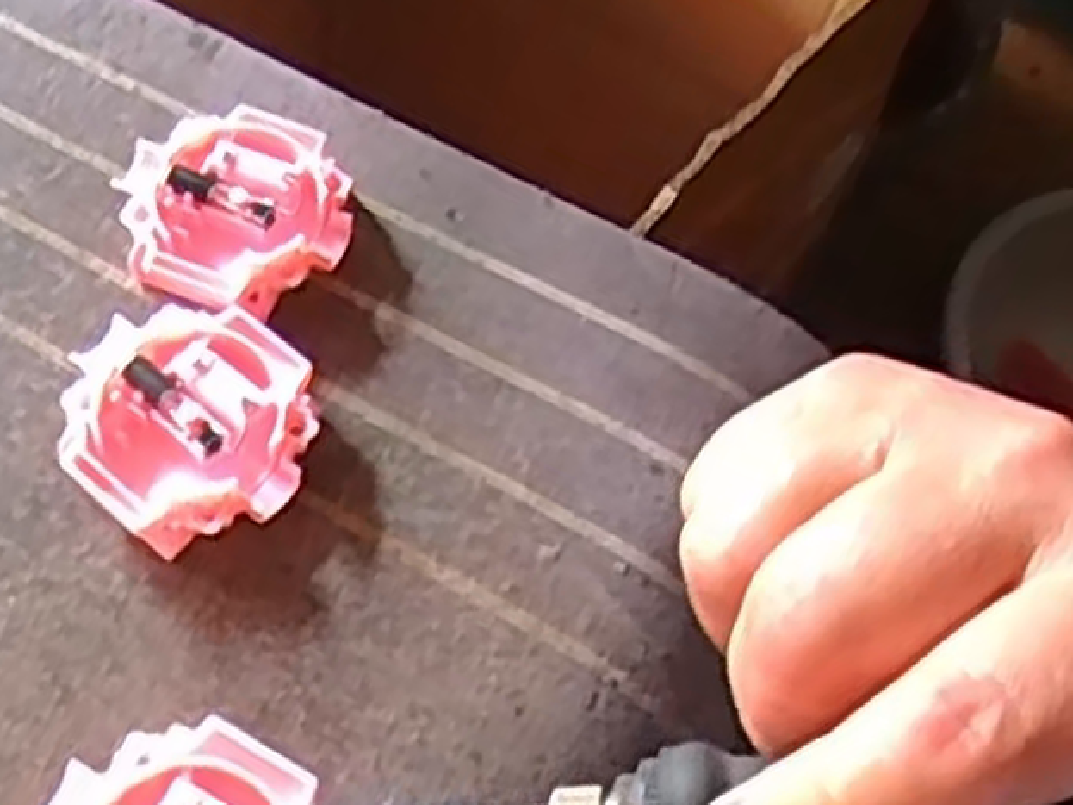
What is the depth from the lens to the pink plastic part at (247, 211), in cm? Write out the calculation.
Opposite edges: (119, 214), (354, 214)
Physical size across the line of sight ≈ 5.7 cm
Apparent size = 354 − 119 = 235 px
Focal length ≈ 1370 px
Depth = focal length × physical size / apparent size = 1370 × 5.7 / 235 = 33.2 cm
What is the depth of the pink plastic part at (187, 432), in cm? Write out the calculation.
Opposite edges: (62, 432), (318, 432)
Physical size across the line of sight ≈ 5.6 cm
Apparent size = 318 − 62 = 256 px
Depth = focal length × physical size / apparent size = 1370 × 5.6 / 256 = 30.0 cm
